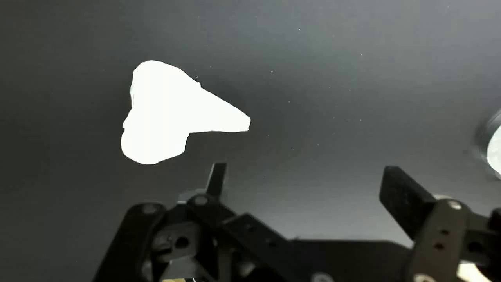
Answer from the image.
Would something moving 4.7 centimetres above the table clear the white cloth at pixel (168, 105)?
yes
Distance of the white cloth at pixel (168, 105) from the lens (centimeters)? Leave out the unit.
46.9
